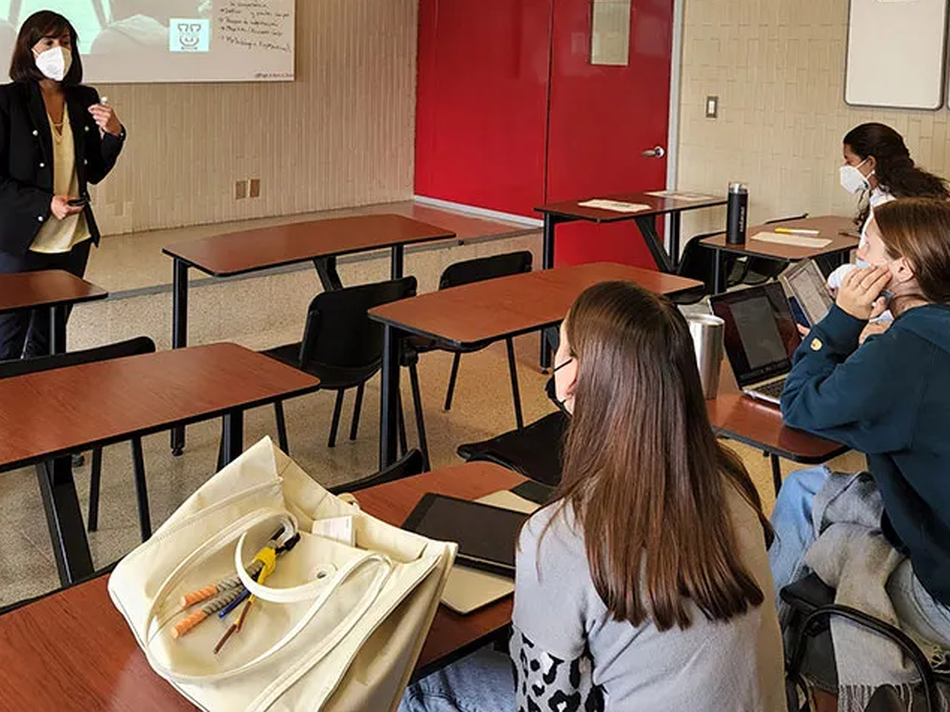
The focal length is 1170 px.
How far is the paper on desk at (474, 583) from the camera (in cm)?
165.8
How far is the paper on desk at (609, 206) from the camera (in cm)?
529.7
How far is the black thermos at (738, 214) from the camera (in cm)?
464.5
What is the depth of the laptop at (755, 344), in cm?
277.0
